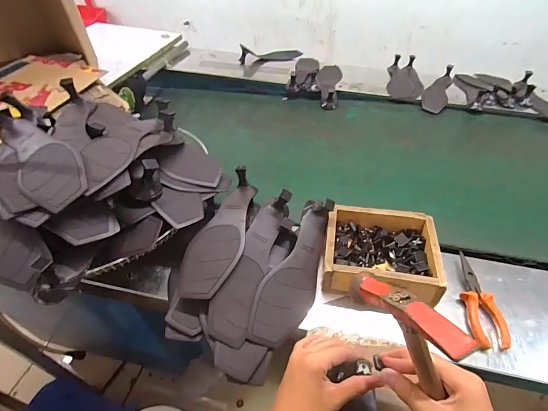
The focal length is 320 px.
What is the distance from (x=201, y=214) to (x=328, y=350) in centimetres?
29.4

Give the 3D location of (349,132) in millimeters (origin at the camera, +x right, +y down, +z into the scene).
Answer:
(211, -201, 887)

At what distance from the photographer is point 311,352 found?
0.36 meters

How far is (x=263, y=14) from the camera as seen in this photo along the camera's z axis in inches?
70.81

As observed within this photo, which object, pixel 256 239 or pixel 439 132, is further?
pixel 439 132

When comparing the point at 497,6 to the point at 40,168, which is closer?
the point at 40,168

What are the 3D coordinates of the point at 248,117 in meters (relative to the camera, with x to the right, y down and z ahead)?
(-0.075, -0.264, 0.983)

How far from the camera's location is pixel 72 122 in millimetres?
575

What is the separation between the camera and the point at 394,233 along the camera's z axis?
56.4 cm

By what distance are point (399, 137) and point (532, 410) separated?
100.3cm

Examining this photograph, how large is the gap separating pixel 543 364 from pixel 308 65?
1028mm

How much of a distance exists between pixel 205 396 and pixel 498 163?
1.18 meters

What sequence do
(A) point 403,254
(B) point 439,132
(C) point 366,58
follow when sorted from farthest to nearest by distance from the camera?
(C) point 366,58
(B) point 439,132
(A) point 403,254

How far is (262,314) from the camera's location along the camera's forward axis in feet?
1.57

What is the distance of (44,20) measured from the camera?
3.505 ft

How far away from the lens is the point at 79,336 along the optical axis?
124.2cm

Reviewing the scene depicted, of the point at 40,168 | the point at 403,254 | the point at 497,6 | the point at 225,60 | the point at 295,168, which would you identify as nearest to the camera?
the point at 40,168

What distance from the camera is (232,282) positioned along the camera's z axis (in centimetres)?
49.0

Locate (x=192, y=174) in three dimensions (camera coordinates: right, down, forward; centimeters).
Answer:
(-14.5, -5.6, 59.3)

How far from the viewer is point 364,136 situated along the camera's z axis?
0.87 m

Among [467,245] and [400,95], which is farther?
[400,95]

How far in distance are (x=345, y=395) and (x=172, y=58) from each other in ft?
3.84

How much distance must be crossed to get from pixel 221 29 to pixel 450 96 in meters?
1.44
